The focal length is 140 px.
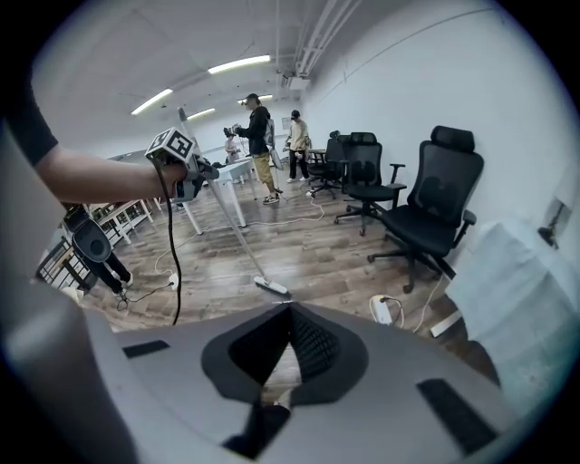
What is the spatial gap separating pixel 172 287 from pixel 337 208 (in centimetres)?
222.1

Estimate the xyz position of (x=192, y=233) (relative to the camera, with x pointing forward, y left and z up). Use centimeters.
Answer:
(185.7, 152.9, 2.7)

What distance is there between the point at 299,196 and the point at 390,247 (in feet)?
5.838

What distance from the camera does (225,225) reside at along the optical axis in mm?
1926

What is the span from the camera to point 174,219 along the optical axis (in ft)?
8.123

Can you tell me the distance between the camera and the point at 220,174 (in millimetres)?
1338

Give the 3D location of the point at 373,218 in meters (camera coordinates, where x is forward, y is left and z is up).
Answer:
(1.626, -1.079, 0.212)

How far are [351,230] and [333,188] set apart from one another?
149.2 cm

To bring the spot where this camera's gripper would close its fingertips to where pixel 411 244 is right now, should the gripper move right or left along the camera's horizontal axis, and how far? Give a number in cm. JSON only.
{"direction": "right", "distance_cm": 75.1}

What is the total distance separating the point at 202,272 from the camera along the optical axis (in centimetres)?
118.8

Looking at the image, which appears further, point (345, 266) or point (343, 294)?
point (345, 266)

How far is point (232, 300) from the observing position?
0.931m

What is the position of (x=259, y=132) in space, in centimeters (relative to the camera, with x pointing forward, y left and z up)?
(167.7, 45.4, 147.5)

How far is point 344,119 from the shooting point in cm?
202.0

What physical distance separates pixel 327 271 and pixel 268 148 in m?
1.979

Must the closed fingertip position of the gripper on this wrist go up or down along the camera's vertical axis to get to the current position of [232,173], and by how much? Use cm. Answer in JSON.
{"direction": "up", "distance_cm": 75.1}

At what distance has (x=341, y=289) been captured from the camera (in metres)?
0.918

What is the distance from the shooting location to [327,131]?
114.58 inches

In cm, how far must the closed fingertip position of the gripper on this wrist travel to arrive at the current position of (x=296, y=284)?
95.3

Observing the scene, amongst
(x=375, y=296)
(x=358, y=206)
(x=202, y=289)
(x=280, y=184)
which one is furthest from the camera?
(x=280, y=184)

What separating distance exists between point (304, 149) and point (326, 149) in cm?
55.7

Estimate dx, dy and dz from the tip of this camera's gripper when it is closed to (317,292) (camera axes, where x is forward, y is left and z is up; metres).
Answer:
(0.822, -0.196, -0.356)

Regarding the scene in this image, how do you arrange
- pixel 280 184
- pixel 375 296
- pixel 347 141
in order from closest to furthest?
pixel 375 296 < pixel 347 141 < pixel 280 184

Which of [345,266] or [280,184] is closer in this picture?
[345,266]

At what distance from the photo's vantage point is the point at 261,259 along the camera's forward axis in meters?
1.257

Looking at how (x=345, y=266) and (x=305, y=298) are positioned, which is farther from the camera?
(x=345, y=266)

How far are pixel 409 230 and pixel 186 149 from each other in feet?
3.580
